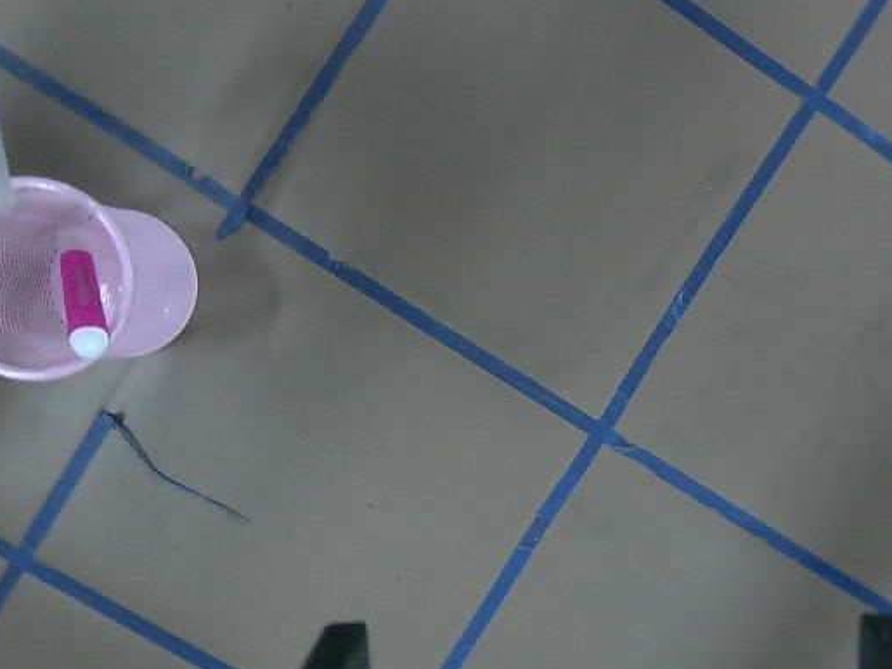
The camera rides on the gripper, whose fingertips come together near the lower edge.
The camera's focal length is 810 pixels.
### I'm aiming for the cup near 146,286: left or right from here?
left

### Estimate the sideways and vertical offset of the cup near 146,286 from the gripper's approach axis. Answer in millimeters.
left: 206 millimeters and up: 61 millimeters

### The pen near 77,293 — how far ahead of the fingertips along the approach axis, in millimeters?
218 millimeters

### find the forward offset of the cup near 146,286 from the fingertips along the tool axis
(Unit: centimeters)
23.5 centimeters

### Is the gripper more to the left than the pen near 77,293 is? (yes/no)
no

